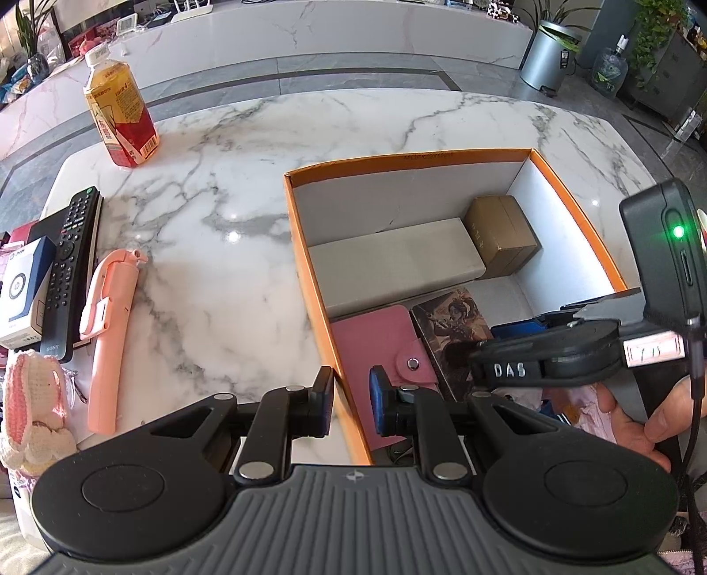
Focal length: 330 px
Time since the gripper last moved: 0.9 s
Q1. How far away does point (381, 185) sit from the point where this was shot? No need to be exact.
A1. 23 cm

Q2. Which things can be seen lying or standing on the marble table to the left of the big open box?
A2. Drink bottle, remote control, pink-orange case, small white and blue box, crocheted toy

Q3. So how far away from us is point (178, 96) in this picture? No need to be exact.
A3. 109 cm

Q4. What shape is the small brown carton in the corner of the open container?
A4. Box-shaped, like a cube

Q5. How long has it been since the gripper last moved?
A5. It has been 0.9 s since the gripper last moved.

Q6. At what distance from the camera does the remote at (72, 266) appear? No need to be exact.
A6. 25 cm

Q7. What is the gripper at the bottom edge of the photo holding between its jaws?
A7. Nothing

